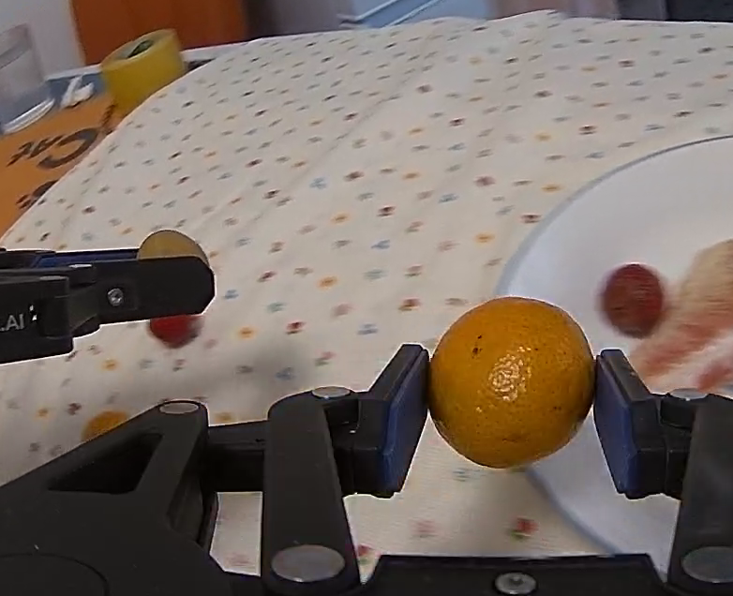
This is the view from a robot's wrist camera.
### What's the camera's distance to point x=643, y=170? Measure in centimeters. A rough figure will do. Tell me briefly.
The range from the camera to point x=643, y=170 is 27 cm.

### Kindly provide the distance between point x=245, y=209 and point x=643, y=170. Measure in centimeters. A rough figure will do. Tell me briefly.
The direct distance between point x=245, y=209 and point x=643, y=170 works out to 24 cm.

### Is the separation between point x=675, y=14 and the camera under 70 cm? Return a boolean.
false

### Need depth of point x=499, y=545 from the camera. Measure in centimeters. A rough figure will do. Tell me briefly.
The range from the camera to point x=499, y=545 is 21 cm.

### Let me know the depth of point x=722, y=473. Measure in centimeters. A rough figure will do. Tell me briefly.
The distance between the lens and point x=722, y=473 is 7 cm.

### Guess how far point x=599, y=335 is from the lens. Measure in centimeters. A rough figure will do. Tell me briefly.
Relative to the camera, point x=599, y=335 sits at a depth of 25 cm.

